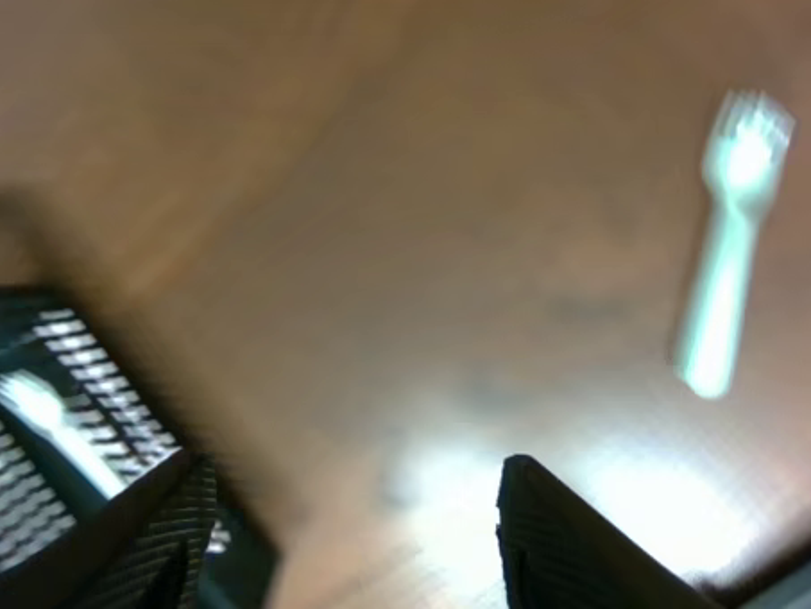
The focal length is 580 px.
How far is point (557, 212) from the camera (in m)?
0.341
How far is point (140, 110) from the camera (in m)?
0.383
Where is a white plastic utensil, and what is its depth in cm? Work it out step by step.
Position in the image: (749, 137)
Endpoints: (689, 384), (761, 93)
Size in the image = sqrt((761 - 689)**2 + (384 - 93)**2) = 300 px
True size ~ 16.6 cm
Depth = focal length * true size / size in the image = 580 * 16.6 / 300 = 32.1 cm
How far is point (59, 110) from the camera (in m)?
0.394
